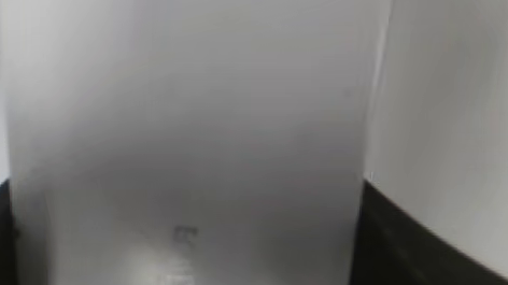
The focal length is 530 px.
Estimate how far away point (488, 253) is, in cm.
16.4
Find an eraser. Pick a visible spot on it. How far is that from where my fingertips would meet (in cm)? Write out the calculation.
Where the fingertips would meet: at (179, 194), depth ≈ 12.1 cm
Eraser: at (188, 59), depth ≈ 8.4 cm
Ahead = object depth - fingertip depth = 8.4 - 12.1 = -3.7 cm
Right of the fingertips ≈ 0.2 cm
Down from the fingertips ≈ -2.9 cm
Straight-line distance = sqrt(ahead^2 + right^2 + down^2) = sqrt((-3.7)^2 + 0.2^2 + (-2.9)^2) = 4.7 cm
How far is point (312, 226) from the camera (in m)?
0.090
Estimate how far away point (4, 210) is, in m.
0.094
